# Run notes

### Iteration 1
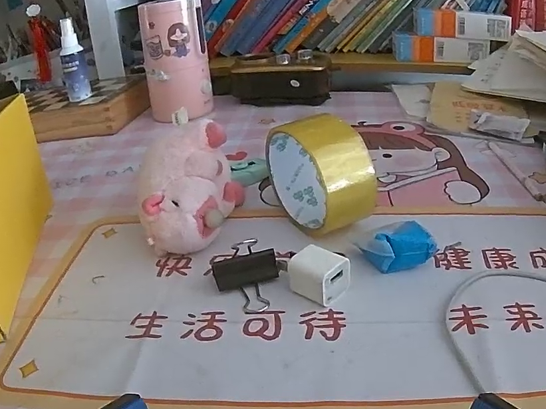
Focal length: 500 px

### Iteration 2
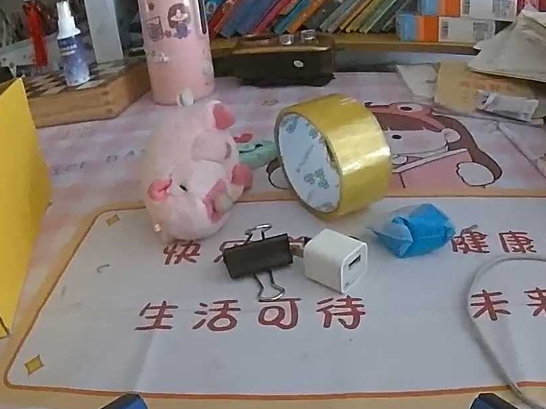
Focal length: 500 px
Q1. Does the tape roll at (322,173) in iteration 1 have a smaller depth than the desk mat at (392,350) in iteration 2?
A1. nope

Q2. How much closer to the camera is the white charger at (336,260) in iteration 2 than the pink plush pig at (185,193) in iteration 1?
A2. 50 mm

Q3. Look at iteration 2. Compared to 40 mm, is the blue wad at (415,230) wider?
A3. nope

